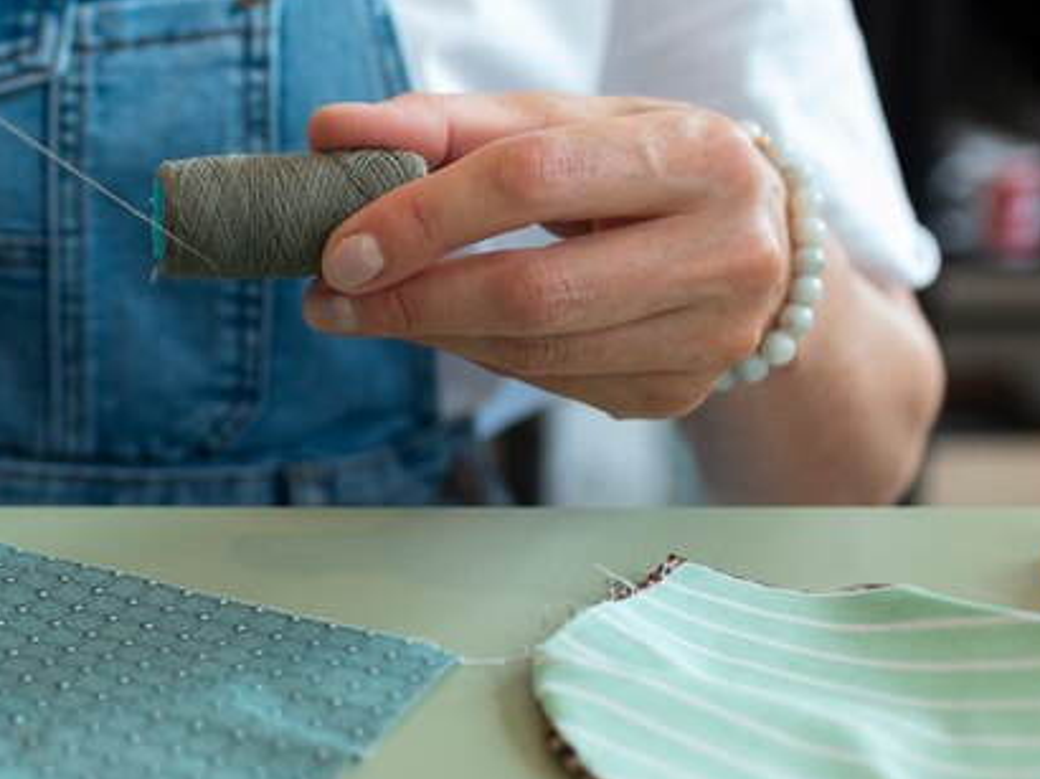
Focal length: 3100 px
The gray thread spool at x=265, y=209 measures 31 mm across.
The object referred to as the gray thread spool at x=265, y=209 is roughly 69 mm long.
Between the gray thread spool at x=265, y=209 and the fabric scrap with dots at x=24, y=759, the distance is 176 mm.
